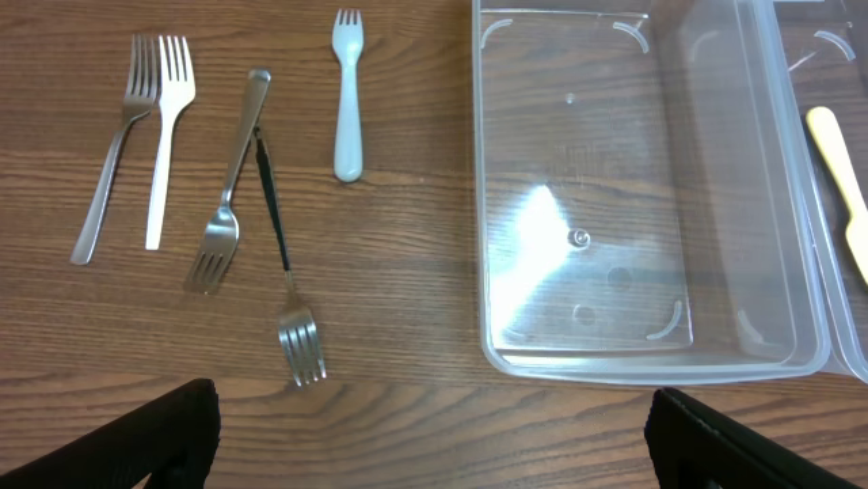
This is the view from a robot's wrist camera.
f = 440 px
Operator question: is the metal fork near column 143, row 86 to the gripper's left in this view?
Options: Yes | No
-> Yes
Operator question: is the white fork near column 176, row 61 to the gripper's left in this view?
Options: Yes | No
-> Yes
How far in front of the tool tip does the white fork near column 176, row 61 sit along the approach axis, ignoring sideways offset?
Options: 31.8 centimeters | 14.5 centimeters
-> 31.8 centimeters
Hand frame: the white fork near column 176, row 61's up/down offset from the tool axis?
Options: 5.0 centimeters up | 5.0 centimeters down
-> 5.0 centimeters up
